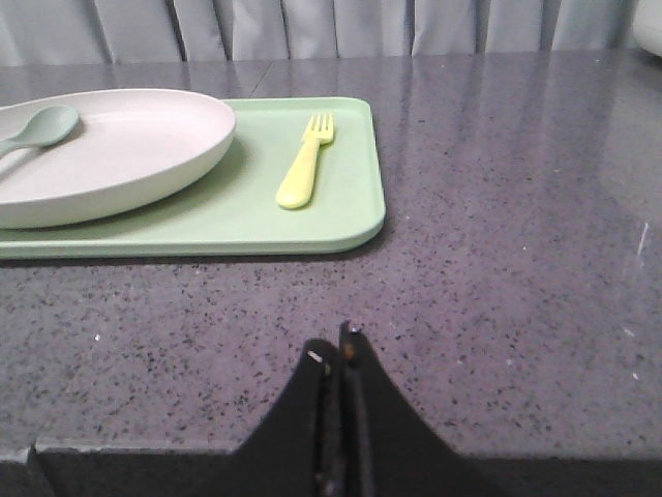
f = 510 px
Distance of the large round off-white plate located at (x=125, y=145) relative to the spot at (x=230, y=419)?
12.4 in.
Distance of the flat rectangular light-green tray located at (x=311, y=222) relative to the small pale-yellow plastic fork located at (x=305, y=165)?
2.9 in.
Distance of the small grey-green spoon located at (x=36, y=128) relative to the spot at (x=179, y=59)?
13.3 in.
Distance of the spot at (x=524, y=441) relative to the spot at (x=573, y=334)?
2.5 in.
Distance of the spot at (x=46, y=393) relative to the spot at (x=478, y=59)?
24.8 in.
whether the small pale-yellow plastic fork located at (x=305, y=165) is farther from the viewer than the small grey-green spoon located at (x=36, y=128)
No.
